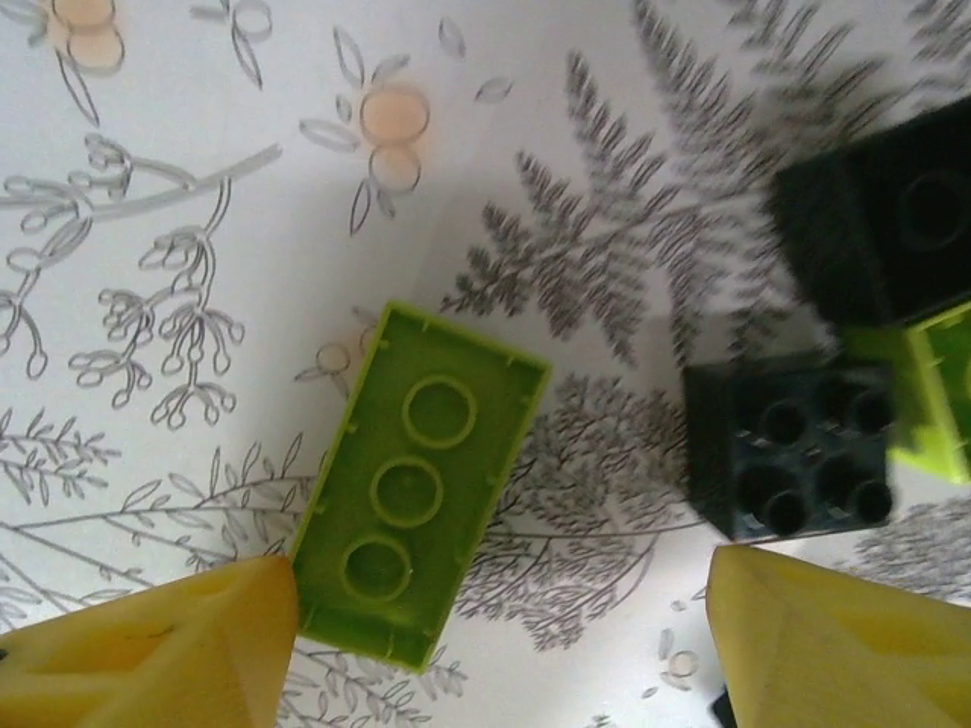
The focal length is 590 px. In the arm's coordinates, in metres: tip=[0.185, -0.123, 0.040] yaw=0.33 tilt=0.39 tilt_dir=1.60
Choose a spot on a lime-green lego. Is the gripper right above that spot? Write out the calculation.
Lime-green lego: at (417, 502)
Going straight down, the gripper lands at: (491, 545)
Offset right in the picture ~ -0.013 m
Offset up in the picture ~ 0.009 m
Picture right, in the arm's axes = (cos(yaw), sin(yaw)) = (cos(0.33), sin(0.33)) = (0.946, 0.324)
Picture up, in the arm's axes = (-sin(yaw), cos(yaw)) = (-0.324, 0.946)
Move = offset right * picture right + offset up * picture up = -0.013 * (0.946, 0.324) + 0.009 * (-0.324, 0.946) = (-0.015, 0.004) m
New position = tip + move = (0.185, -0.123) + (-0.015, 0.004) = (0.170, -0.119) m
Distance to move = sqrt((-0.015)**2 + 0.004**2) = 0.016 m
Lined up (within 0.02 m)? 0.016 < 0.02, so yes
